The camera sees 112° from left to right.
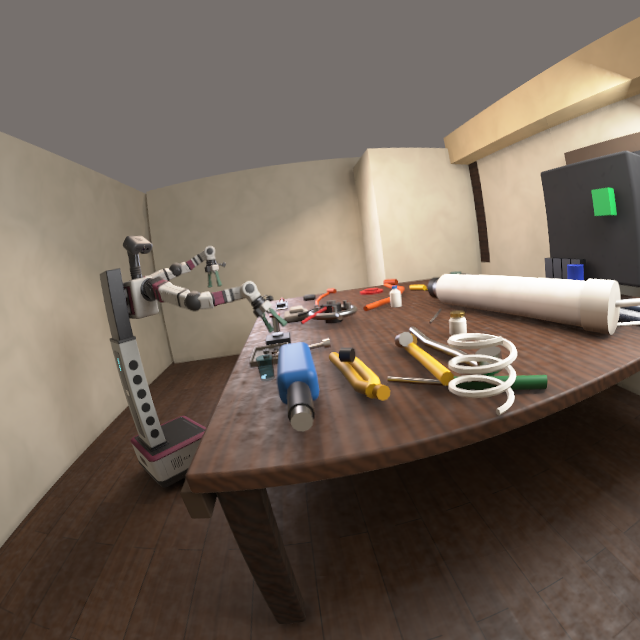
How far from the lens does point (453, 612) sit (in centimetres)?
69.2

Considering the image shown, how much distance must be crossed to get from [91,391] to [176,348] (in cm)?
194.6

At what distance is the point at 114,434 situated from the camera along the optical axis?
2.21 metres

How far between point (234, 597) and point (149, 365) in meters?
3.17

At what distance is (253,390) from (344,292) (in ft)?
7.21

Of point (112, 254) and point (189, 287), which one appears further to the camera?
point (189, 287)

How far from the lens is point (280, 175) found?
3.91 m

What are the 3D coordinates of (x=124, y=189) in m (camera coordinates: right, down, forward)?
(-2.326, -1.552, 3.182)

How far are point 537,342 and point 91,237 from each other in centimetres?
339.6

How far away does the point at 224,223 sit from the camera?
12.943ft

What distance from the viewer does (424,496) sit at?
4.303 feet

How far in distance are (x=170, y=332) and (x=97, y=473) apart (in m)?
2.66

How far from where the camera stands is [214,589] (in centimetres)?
89.7

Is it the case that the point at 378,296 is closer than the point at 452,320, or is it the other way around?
the point at 452,320

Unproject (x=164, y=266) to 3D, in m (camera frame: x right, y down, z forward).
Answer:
(-2.064, -0.710, 3.954)

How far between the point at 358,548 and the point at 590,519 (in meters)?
1.00

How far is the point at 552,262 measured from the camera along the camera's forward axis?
1.64 meters

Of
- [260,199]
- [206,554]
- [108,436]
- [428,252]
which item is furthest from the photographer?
[260,199]

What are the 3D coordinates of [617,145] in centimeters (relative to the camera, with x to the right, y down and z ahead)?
(196.9, -115.5, 128.5)

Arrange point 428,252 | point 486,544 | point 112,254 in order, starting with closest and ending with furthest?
point 486,544 < point 112,254 < point 428,252

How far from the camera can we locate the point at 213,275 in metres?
4.05

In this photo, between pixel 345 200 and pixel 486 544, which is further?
pixel 345 200

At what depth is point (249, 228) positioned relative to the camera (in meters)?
3.99
